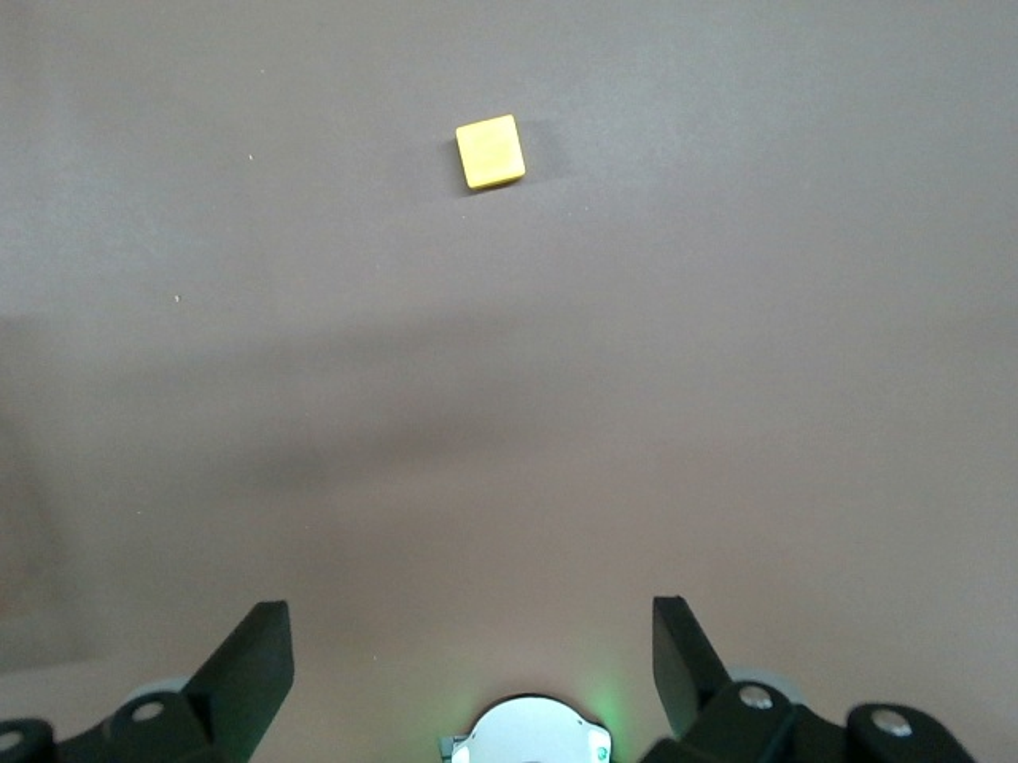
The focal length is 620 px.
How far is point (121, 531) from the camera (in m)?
0.65
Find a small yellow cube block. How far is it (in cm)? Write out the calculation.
Location: (489, 143)
Edge pixels: (484, 122), (498, 184)
Size in the image = √((498 - 484)² + (184 - 122)²) = 64 px
Real size ≈ 5.1 cm
Distance from the camera = focal length · real size / size in the image = 620 · 5.1 / 64 = 49.4 cm
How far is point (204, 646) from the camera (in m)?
0.69
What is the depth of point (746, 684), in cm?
10.8
